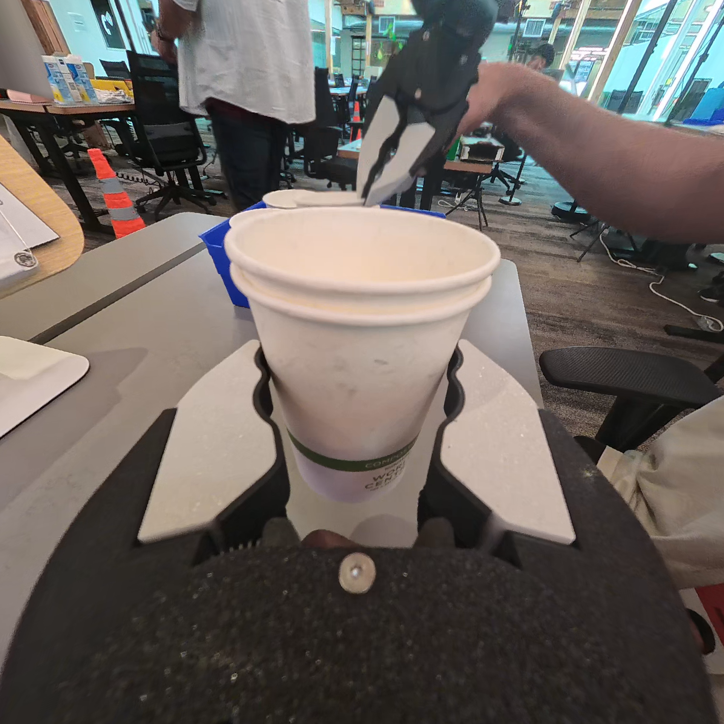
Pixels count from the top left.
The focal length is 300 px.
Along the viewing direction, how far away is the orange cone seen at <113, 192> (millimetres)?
Roughly 1414 mm

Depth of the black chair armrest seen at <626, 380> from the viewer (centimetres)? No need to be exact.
Roughly 41 cm

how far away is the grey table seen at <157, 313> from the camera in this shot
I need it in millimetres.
Roughly 420 mm

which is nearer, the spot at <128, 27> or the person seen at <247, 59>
The person seen at <247, 59>

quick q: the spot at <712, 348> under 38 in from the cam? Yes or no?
No

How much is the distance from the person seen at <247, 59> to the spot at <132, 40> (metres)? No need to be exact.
Roughly 5.77 m

